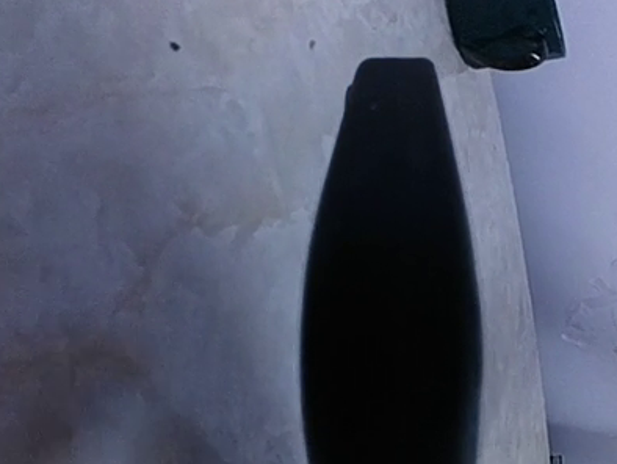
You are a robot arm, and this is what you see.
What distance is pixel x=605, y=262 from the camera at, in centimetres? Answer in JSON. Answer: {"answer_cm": 61.0}
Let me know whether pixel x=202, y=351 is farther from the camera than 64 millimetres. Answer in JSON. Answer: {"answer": true}
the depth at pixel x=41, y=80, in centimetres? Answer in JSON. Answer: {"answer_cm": 10.8}
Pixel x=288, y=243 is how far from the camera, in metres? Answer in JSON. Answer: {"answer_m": 0.185}
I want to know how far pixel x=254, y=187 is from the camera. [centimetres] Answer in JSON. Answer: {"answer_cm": 17.1}
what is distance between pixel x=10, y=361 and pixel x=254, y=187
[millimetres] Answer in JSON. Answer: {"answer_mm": 95}
